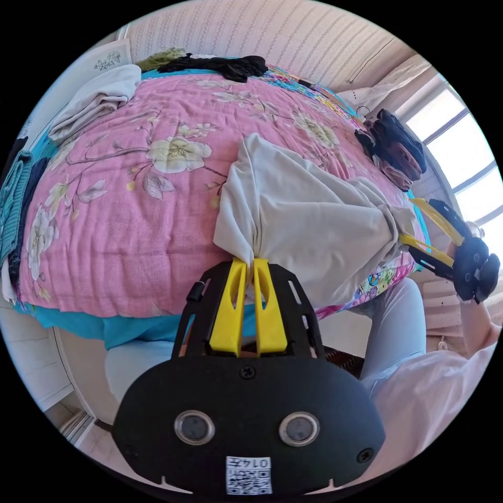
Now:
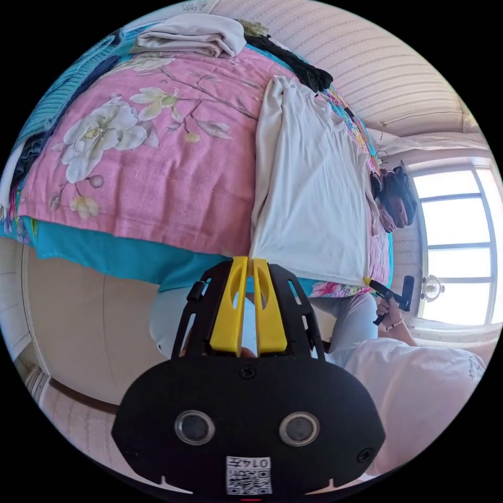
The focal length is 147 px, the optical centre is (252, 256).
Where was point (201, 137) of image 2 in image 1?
[80, 210]
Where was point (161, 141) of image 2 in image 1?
[60, 231]
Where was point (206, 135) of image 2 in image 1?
[84, 205]
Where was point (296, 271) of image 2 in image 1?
hidden
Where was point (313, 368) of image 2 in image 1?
on the gripper
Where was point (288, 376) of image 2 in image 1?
on the gripper
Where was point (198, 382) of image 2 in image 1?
on the gripper
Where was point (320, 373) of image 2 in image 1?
on the gripper
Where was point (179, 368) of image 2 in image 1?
on the gripper
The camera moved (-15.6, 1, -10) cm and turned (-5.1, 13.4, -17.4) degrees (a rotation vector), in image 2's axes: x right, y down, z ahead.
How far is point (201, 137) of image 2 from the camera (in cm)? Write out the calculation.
Same point in image 1: (80, 210)
Lens distortion: too large to triangulate
Depth ≈ 14.4 cm
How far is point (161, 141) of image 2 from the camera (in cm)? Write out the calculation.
Same point in image 1: (60, 231)
Lens distortion: too large to triangulate
Depth ≈ 11.7 cm
